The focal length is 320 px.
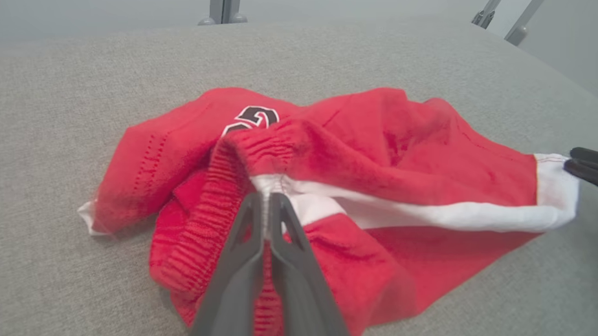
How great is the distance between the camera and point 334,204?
12.8 cm

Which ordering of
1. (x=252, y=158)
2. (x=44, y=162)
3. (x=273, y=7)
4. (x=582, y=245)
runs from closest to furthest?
(x=252, y=158), (x=44, y=162), (x=582, y=245), (x=273, y=7)

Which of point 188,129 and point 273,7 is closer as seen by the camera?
point 188,129

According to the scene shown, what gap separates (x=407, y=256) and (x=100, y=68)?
0.263 m

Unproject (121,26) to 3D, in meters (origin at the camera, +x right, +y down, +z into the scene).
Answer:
(-0.309, -0.247, 0.533)

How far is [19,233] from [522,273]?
0.289m

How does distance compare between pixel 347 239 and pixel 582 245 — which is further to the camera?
pixel 582 245

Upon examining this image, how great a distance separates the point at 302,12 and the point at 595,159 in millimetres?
662

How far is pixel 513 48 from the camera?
535 mm

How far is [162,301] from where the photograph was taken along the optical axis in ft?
0.451

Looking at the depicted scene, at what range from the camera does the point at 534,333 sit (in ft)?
0.614

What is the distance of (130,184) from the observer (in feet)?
0.410

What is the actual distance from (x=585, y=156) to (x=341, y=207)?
0.224m

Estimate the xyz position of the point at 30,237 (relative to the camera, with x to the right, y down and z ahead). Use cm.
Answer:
(-12.9, 3.3, 13.9)

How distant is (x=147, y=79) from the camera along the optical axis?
0.803ft

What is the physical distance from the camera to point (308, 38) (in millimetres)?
372

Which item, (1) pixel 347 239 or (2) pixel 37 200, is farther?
(2) pixel 37 200

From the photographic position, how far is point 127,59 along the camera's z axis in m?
0.262

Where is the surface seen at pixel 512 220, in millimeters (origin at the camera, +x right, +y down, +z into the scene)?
(111, 28, 172)

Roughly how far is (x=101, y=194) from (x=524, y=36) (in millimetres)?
1306

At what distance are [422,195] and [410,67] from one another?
26.6 centimetres

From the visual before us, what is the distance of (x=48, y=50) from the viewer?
0.256 meters

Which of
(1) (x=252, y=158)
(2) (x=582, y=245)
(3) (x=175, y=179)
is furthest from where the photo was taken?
(2) (x=582, y=245)
